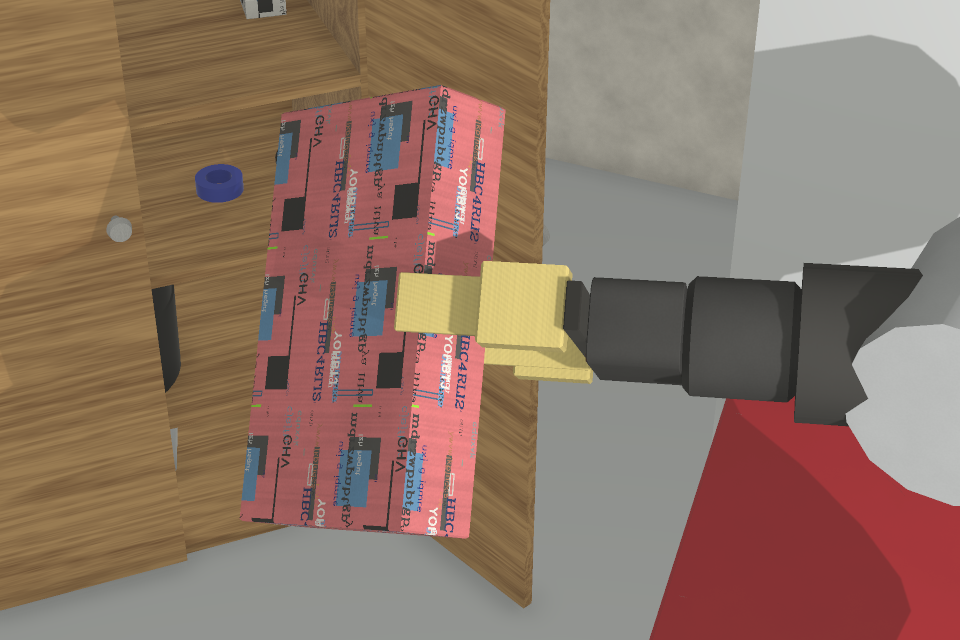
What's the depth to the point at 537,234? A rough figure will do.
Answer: 6 feet
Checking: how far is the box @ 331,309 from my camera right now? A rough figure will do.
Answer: 2 feet
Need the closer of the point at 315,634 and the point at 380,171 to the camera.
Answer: the point at 380,171
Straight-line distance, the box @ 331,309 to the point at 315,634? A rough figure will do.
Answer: 5 feet
